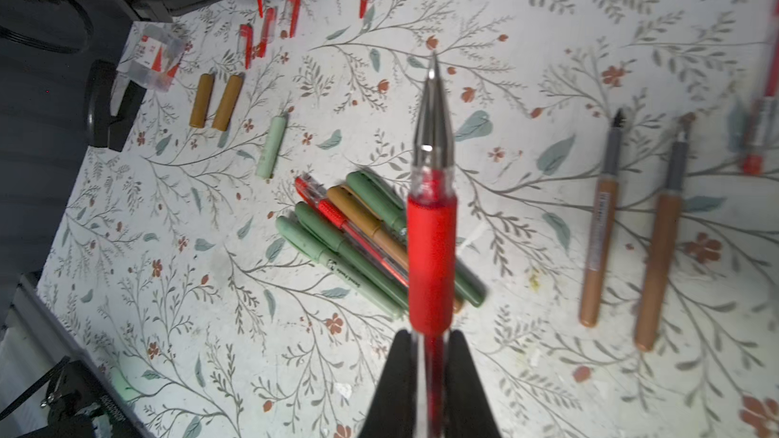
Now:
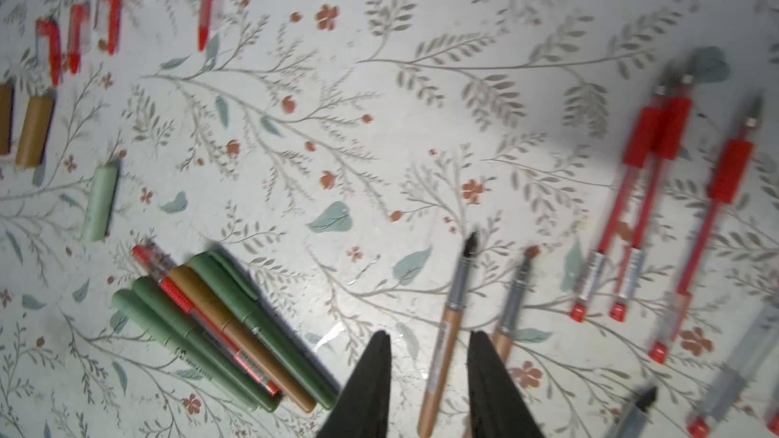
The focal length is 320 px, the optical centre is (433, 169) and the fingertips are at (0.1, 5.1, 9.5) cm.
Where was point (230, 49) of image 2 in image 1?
[383, 13]
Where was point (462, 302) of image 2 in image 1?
[615, 177]
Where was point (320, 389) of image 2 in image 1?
[469, 286]
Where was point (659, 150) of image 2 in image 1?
out of view
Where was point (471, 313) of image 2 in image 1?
[626, 191]
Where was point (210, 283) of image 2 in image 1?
[362, 195]
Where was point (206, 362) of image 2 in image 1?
[354, 271]
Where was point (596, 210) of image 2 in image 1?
[753, 67]
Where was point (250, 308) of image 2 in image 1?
[397, 214]
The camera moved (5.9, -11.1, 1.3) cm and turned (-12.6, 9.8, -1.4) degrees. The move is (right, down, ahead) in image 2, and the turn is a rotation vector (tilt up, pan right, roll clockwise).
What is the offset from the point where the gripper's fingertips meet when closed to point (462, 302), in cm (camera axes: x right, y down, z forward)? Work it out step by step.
Same point in image 1: (615, 177)
Lens distortion: small
Corrected for the turn = (615, 177) rotated by (12.6, -9.8, 1.4) degrees = (551, 111)
Parallax in y = 111 − 302 = -191 px
Pixels from centre = 111 − 169 = -58 px
Depth = (focal length × move down − pixels from centre × move ahead) ÷ parallax = (320 × (-11.1) − (-58) × 1.3) ÷ (-191) = (-3552 − (-75.4)) ÷ (-191) = -3476.6 ÷ (-191) = 18.2 cm
Right of the camera ≈ 1.6 cm
Down from the camera ≈ 7.1 cm
Offset = (right, down, depth) − fingertips = (1.6, 7.1, 18.2) − (0.1, 5.1, 9.5) = (1.5, 2.0, 8.7) cm
Between the fingers? no
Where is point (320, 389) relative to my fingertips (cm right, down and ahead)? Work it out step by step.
Same point in image 1: (469, 286)
Lens distortion: small
Corrected for the turn = (469, 286) rotated by (12.6, -9.8, 1.4) degrees = (412, 211)
Parallax in y = 211 − 389 = -178 px
Pixels from centre = 211 − 169 = 42 px
Depth = (focal length × move down − pixels from centre × move ahead) ÷ parallax = (320 × (-11.1) − 42 × 1.3) ÷ (-178) = (-3552 − 54.6) ÷ (-178) = -3606.6 ÷ (-178) = 20.3 cm
Right of the camera ≈ -7.2 cm
Down from the camera ≈ 13.1 cm
Offset = (right, down, depth) − fingertips = (-7.2, 13.1, 20.3) − (0.1, 5.1, 9.5) = (-7.3, 8.0, 10.8) cm
Between the fingers? no
